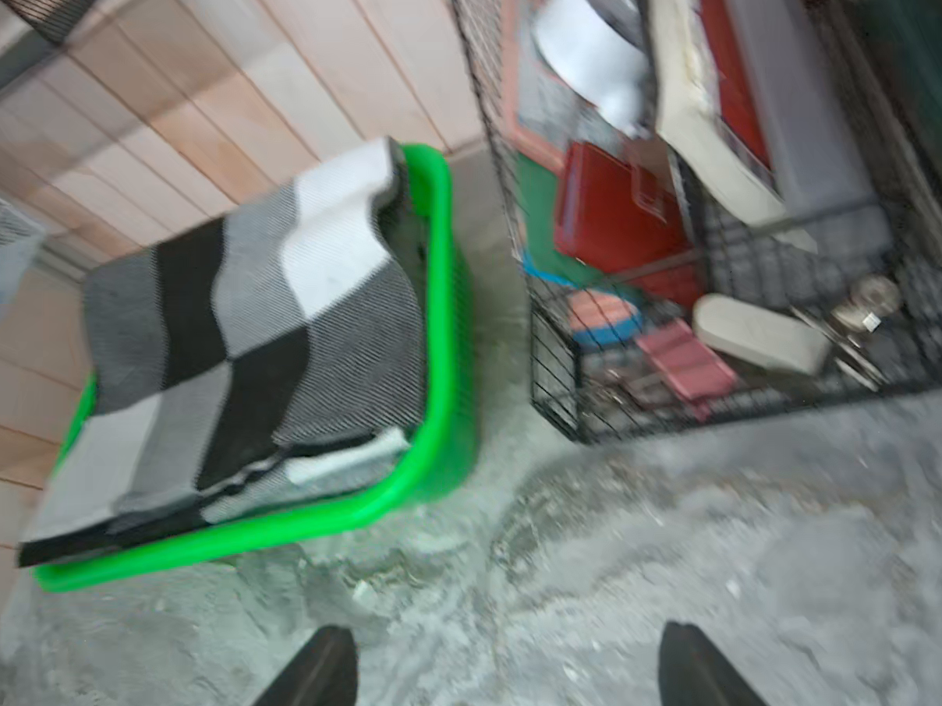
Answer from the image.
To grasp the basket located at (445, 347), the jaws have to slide left.
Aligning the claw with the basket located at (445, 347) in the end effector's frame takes 5 cm left and 5 cm down.
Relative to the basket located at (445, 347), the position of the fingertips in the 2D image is lower.
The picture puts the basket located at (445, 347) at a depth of 31 cm.
